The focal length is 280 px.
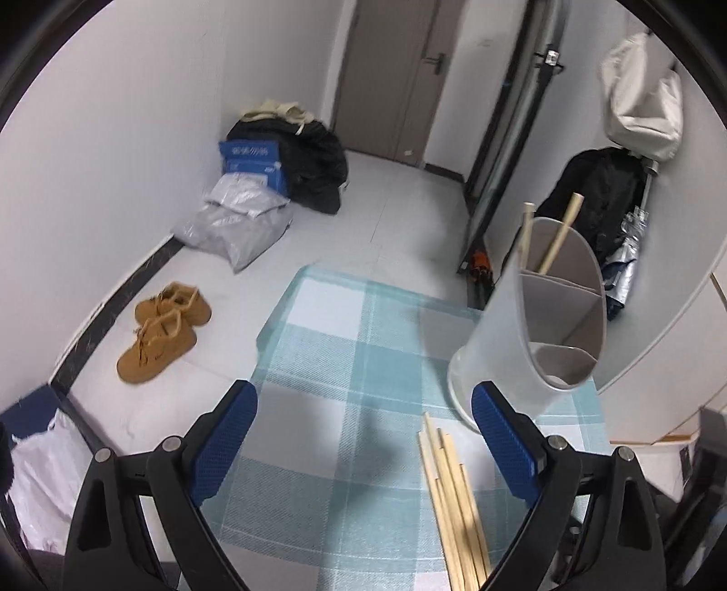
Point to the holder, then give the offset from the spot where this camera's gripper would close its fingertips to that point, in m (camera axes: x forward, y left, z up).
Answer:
(523, 346), offset (0.034, -0.107, 0.011)

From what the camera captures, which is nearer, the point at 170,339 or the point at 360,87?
the point at 170,339

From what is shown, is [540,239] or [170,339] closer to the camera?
[540,239]

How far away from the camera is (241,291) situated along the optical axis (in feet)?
2.827

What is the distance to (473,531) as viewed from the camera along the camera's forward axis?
165mm

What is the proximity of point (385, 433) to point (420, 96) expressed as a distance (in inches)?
96.36

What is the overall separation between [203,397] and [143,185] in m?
0.701

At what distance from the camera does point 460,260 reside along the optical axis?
1.193m

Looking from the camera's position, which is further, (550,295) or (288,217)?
(288,217)

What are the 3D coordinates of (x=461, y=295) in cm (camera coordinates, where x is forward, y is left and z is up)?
(107.9, -39.6, 6.1)

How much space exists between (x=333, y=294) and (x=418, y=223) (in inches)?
48.99

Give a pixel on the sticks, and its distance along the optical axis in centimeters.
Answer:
(455, 500), 18.4 centimeters

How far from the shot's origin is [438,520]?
0.565ft

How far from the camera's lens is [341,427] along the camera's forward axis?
22.0 centimetres

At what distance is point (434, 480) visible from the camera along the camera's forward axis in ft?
0.651

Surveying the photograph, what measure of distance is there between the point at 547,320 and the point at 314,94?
226.0 centimetres

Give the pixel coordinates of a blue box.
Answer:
(255,164)

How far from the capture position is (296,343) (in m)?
0.267

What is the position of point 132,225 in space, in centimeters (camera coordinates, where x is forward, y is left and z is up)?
(65.2, 75.1, 27.8)

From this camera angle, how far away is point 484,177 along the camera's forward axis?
1677mm
